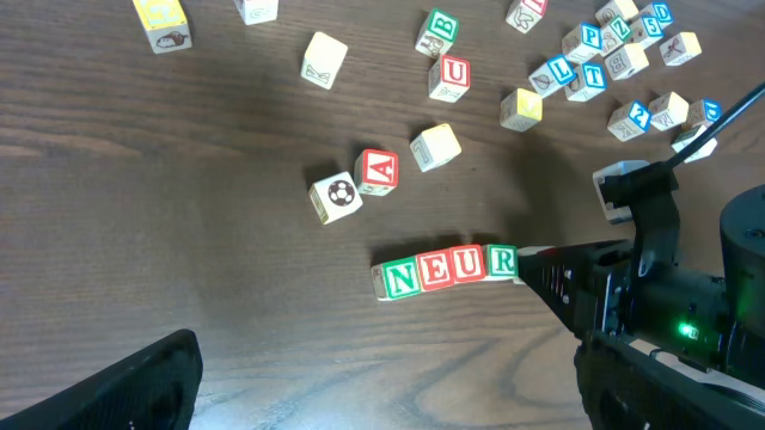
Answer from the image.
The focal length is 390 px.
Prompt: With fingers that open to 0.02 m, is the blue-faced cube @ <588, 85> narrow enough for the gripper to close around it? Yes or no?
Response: no

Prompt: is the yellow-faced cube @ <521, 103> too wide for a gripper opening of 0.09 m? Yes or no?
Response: no

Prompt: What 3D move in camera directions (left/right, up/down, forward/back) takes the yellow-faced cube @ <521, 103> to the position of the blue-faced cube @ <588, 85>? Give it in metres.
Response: right by 0.088 m, up by 0.032 m, forward by 0.039 m

